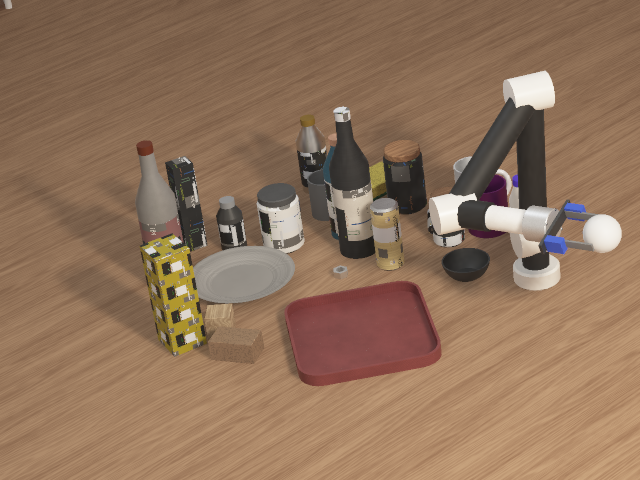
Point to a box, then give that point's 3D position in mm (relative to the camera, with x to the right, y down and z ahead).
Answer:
(173,294), at (-260, 97, 3092)

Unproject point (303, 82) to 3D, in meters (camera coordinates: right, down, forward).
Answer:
(-0.039, -0.370, 4.101)

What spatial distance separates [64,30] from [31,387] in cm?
166.7

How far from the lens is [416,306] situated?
3.188m

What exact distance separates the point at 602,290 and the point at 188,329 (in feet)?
2.470

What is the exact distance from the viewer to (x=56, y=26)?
4.597 metres

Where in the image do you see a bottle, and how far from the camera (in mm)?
(310, 149), 3563 mm

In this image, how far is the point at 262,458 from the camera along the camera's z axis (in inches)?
112.27

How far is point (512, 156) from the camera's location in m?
3.653

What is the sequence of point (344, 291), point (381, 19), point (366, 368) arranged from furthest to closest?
point (381, 19) → point (344, 291) → point (366, 368)

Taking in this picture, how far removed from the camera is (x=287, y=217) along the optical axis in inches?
132.80

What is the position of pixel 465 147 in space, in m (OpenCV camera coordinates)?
(0.310, -0.197, 3.715)

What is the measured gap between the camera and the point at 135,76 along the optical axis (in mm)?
4252

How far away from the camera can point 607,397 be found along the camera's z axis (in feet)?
9.450

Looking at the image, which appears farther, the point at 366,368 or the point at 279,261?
the point at 279,261

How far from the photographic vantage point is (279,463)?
2834mm

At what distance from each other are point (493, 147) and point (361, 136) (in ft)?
2.893

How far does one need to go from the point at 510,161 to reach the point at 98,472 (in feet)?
3.964

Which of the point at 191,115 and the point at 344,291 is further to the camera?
the point at 191,115
